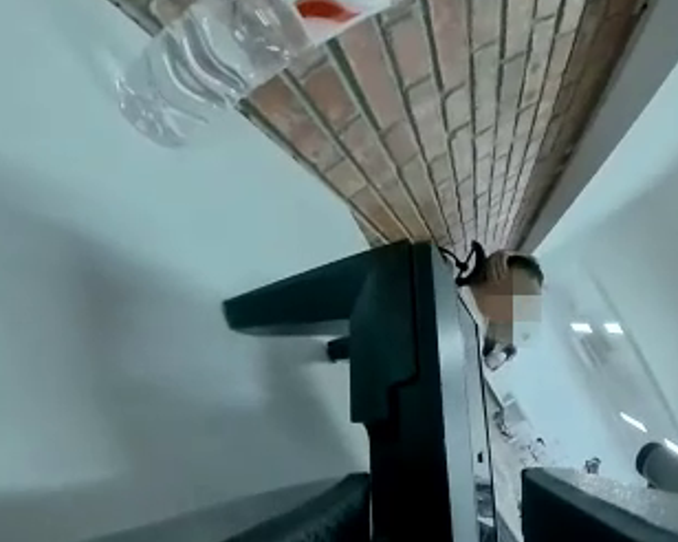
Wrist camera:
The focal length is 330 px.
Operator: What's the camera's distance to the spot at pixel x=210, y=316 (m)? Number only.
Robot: 0.168
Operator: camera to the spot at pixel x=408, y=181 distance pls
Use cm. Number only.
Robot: 72.7
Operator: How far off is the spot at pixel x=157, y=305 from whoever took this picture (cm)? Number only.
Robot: 14.3
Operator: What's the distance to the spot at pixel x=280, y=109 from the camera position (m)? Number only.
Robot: 0.419
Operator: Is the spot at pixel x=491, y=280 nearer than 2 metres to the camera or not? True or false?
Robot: True.
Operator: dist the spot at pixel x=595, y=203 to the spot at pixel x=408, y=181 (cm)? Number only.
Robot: 130.0
